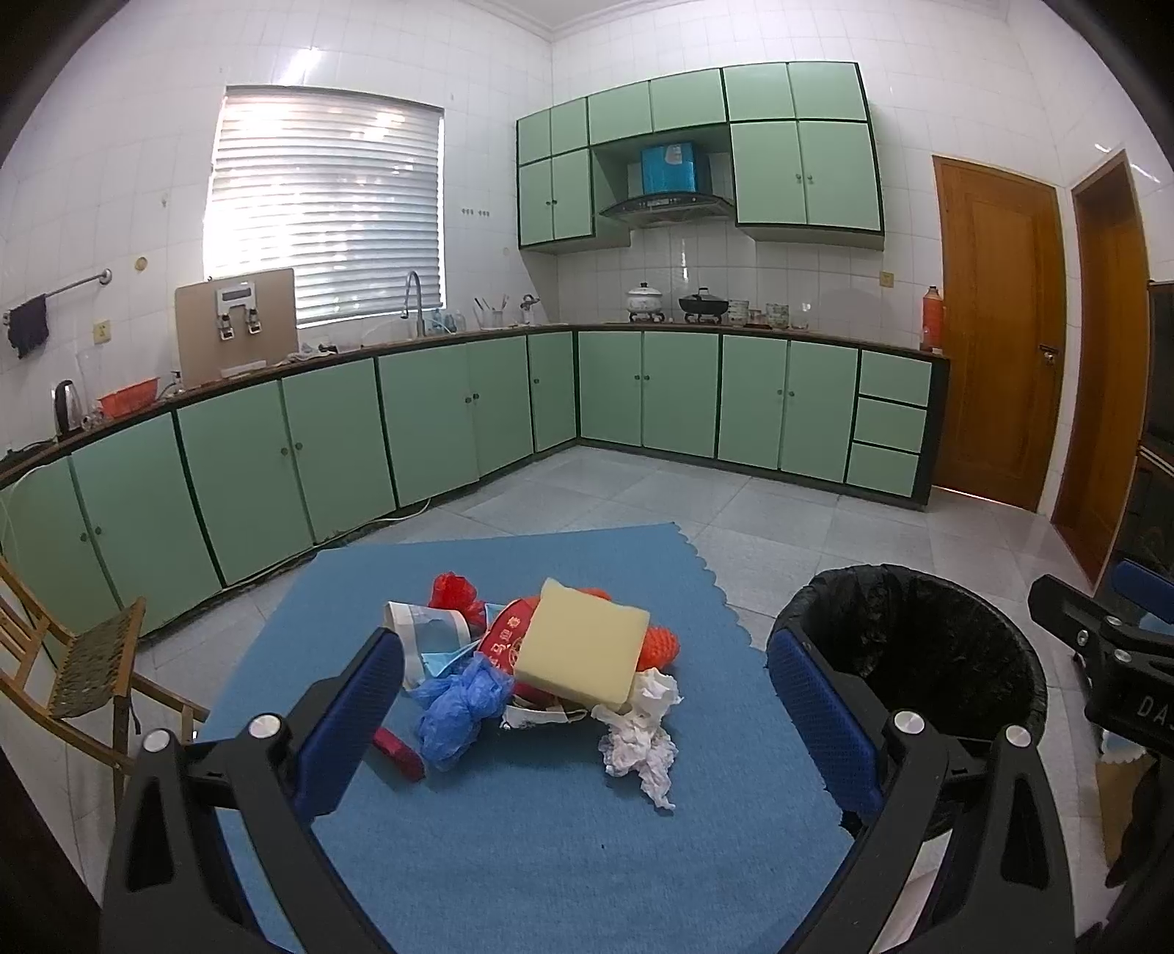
With the photo rotated by one half turn, is the crumpled white tissue to the right or left of the crumpled blue glove?
Answer:
left
If the robot finishes with the crumpled blue glove and moves on to the crumpled white tissue, is its sideways motion in the image to the right or left?
Answer:
right
